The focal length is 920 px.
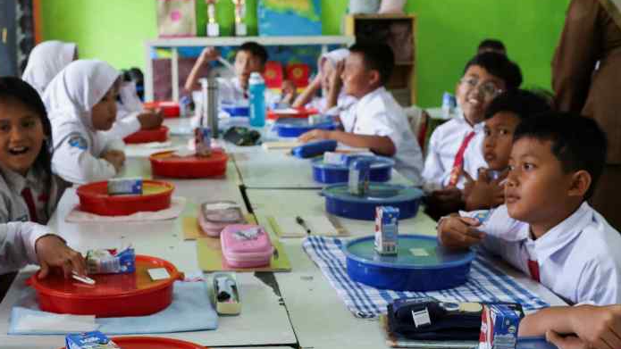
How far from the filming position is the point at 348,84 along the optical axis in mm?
4630

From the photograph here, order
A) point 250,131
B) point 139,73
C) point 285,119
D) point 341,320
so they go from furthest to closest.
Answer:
point 139,73, point 285,119, point 250,131, point 341,320

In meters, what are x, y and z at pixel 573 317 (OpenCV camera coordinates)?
(0.43, 0.23, 1.51)

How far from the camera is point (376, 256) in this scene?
210 centimetres

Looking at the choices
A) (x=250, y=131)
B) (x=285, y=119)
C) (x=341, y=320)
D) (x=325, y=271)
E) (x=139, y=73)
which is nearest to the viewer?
(x=341, y=320)

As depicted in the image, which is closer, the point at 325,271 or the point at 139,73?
the point at 325,271

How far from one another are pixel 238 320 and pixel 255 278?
0.31 m

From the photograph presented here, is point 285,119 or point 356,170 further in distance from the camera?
point 285,119

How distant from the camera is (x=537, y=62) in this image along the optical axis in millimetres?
7515

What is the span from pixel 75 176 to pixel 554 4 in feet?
17.0

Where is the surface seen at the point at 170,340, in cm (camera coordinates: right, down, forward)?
(-24, 28, 154)

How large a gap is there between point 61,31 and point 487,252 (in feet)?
17.7

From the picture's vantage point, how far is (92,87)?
3788 mm

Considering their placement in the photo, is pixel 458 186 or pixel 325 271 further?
pixel 458 186

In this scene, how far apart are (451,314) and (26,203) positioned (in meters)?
1.67

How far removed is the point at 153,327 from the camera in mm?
1748

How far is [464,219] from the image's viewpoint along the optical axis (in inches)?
89.5

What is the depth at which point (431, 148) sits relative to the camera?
4036 millimetres

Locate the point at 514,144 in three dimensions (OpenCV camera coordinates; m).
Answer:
(0.50, -0.07, 2.30)

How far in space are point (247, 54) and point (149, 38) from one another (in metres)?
1.20

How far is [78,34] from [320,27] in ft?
6.15

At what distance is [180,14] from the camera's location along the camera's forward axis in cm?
699

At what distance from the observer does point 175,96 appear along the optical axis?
7.14 m
